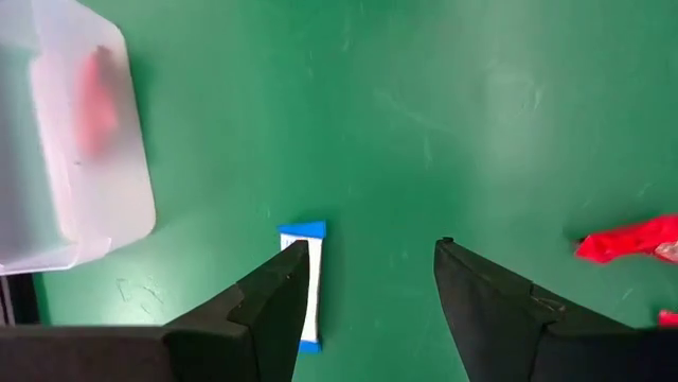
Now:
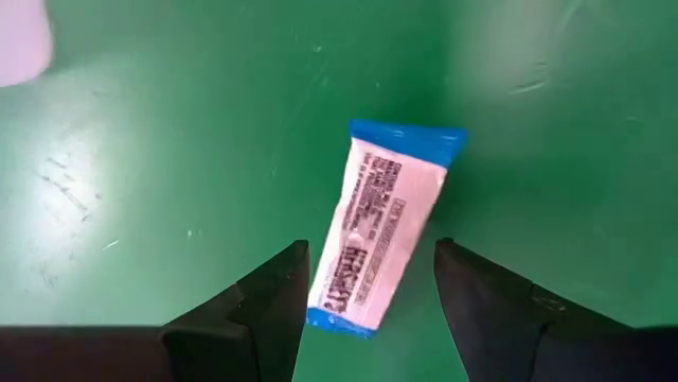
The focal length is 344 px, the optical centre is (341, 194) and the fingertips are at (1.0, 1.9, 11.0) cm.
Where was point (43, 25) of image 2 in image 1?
[150, 199]
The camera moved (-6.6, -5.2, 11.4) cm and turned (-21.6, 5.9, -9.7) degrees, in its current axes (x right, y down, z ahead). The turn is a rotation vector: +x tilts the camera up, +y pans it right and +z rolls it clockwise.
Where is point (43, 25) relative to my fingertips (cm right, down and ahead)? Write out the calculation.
In image 1: (150, 199)
Lens distortion: small
With the camera's turn undone = (150, 199) rotated by (21.6, -5.9, 9.7) degrees = (94, 17)
Shift in x = 94 - 43 = 51 px
Pixels from centre = 94 - 341 = -247 px
Depth = (focal length * move right - pixels from centre * move ahead) / shift = (344 * (-6.6) - (-247) * 11.4) / 51 = (-2270.4 - (-2815.8)) / 51 = 545.4 / 51 = 10.7 cm
Right of the camera = (x - centre x) * depth / focal length = (43 - 341) * 10.7 / 344 = -9.3 cm
Down from the camera = (y - centre y) * depth / focal length = (25 - 194) * 10.7 / 344 = -5.3 cm
From the fingertips = (right, down, depth) - fingertips = (-9.3, -5.3, 10.7) - (1.0, 1.9, 11.0) = (-10.3, -7.2, -0.3) cm
If I closed now, would that point be between the fingertips? no
